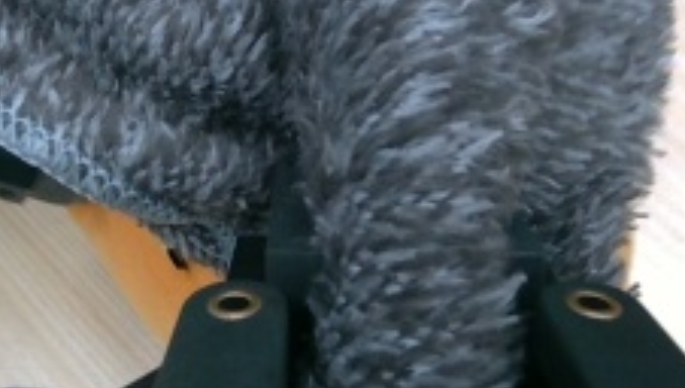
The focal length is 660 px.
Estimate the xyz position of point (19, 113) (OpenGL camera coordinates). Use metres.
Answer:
(-0.041, 0.010, -0.082)

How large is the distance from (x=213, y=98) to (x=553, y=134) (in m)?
0.048

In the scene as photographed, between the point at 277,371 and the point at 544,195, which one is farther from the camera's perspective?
the point at 544,195

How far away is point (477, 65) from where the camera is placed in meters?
0.074

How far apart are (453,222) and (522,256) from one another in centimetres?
1.3

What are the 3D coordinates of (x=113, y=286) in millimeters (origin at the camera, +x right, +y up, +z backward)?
(-72, -29, -207)

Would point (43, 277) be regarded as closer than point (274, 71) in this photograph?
No

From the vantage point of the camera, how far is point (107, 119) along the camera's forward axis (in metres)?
0.088

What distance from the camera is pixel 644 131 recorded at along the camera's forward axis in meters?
0.097

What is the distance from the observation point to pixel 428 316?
0.072 metres

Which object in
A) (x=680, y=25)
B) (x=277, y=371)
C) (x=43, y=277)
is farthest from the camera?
(x=680, y=25)

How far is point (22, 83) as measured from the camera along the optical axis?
3.22 inches

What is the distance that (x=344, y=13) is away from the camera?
0.076 meters

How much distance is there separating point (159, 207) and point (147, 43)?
23mm

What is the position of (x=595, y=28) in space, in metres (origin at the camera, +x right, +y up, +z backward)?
(0.036, 0.023, -0.093)

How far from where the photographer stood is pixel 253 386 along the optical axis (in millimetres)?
61

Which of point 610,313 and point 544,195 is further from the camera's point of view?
point 544,195

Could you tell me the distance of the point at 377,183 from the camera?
0.245 feet

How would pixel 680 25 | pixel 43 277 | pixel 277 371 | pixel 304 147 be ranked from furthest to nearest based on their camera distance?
pixel 680 25
pixel 43 277
pixel 304 147
pixel 277 371

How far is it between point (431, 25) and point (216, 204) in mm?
42

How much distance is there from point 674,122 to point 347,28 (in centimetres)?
20.7

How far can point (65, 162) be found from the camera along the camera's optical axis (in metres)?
0.086
